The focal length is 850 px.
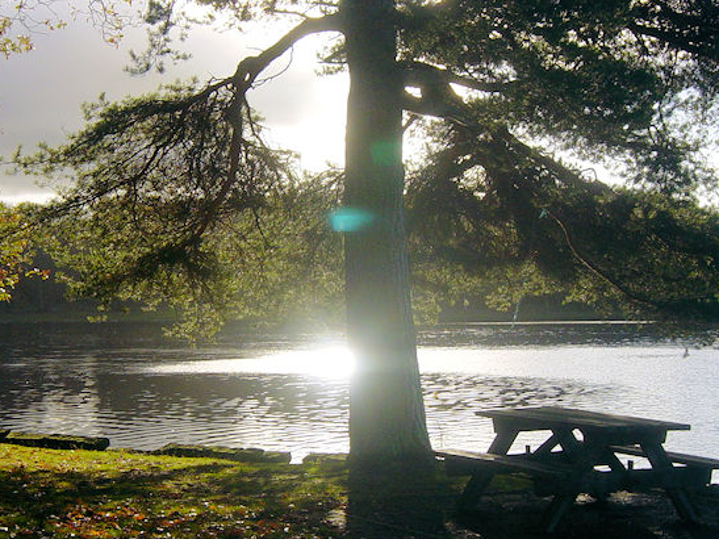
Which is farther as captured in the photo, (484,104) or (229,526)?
(484,104)

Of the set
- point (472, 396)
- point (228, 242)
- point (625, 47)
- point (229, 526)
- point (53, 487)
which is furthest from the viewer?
point (472, 396)

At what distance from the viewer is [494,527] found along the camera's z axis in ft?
26.3

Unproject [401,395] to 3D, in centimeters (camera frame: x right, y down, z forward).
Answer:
(53, 157, 1067)

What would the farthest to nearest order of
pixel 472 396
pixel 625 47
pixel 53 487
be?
pixel 472 396 > pixel 625 47 > pixel 53 487

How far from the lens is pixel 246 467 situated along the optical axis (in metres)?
11.7

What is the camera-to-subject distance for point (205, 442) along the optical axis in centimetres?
1798

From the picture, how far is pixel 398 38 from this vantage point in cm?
1180

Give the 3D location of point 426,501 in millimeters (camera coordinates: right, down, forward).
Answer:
(717, 2481, 9093)

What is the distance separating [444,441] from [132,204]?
27.9 feet

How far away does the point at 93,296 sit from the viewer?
12174 mm

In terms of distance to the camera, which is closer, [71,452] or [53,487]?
[53,487]

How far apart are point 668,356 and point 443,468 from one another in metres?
31.6

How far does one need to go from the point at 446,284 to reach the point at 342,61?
494 centimetres

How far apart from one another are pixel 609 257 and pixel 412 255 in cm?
354

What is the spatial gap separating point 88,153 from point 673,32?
8.40 m

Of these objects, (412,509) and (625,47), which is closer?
(412,509)

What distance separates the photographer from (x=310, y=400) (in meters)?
25.3

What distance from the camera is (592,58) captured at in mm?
9466

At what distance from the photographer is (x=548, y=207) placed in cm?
1337

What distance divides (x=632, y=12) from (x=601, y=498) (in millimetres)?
6280

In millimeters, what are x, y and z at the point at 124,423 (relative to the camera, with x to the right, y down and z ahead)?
(-5724, 3757, 20696)

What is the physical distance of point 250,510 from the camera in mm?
8728
